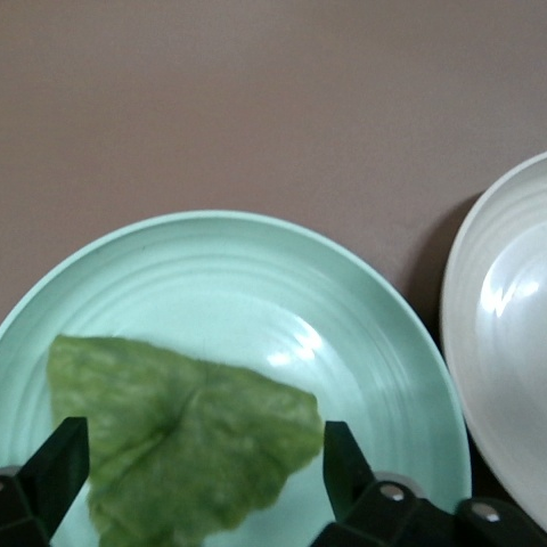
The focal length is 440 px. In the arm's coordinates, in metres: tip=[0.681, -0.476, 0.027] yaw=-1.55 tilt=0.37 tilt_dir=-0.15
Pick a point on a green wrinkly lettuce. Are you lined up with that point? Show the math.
Green wrinkly lettuce: at (198, 441)
Going straight down, the gripper lands at: (206, 443)
Gap right in the picture ≈ -0.003 m
Gap up in the picture ≈ 0.001 m
Picture right, in the arm's axes = (cos(yaw), sin(yaw)) = (cos(-1.55), sin(-1.55)) = (0.021, -1.000)
Picture up, in the arm's axes = (-sin(yaw), cos(yaw)) = (1.000, 0.021)
Move = gap right · picture right + gap up · picture up = -0.003 · (0.021, -1.000) + 0.001 · (1.000, 0.021) = (0.001, 0.003) m
Target = tip + move = (0.681, -0.476) + (0.001, 0.003) = (0.682, -0.473) m
Length of the move = √(0.001² + 0.003²) = 0.003 m
Lined up (within 0.02 m)? 0.003 < 0.02, so yes
